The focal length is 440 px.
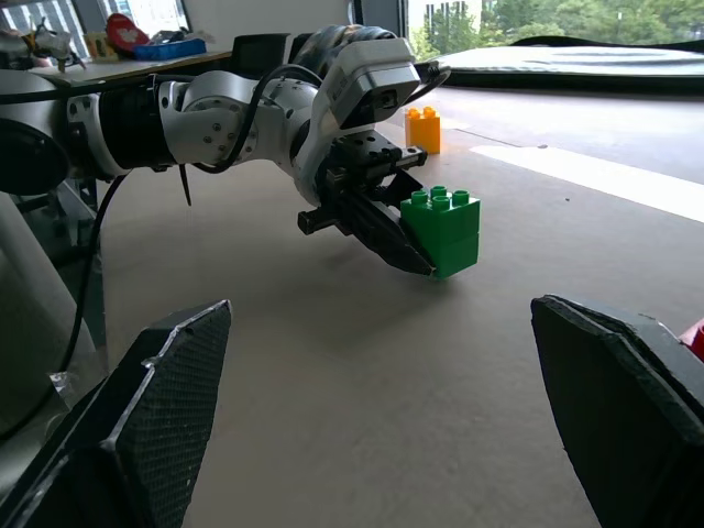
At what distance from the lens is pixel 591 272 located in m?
0.256

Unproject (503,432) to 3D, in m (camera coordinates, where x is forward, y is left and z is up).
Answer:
(0.176, -0.064, -0.069)

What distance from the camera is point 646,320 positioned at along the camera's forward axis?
0.077m

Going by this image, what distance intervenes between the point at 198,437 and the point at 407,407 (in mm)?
130

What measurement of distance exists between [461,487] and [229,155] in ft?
0.895

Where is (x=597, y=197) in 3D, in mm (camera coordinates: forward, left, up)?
(334, -195, 51)

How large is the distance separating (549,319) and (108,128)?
325 millimetres

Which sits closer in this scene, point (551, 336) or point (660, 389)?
point (660, 389)

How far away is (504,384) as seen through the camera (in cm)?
19.6

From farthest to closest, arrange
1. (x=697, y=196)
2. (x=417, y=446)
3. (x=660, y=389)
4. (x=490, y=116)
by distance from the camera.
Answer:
(x=490, y=116)
(x=697, y=196)
(x=417, y=446)
(x=660, y=389)

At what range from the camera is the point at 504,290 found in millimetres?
252

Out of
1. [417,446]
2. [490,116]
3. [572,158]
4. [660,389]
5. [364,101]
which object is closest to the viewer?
[660,389]

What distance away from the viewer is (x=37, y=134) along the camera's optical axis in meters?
0.285

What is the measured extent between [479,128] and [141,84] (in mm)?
373

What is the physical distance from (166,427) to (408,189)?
25.4 cm

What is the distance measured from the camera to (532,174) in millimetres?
387

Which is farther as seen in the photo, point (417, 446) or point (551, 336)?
point (417, 446)

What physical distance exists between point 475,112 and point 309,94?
13.28 inches

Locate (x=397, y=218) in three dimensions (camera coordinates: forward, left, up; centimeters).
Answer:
(26.9, -3.2, 2.8)

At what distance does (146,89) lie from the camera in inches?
12.30

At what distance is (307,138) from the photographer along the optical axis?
302 millimetres

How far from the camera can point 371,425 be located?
0.188m

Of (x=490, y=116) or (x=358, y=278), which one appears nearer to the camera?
(x=358, y=278)
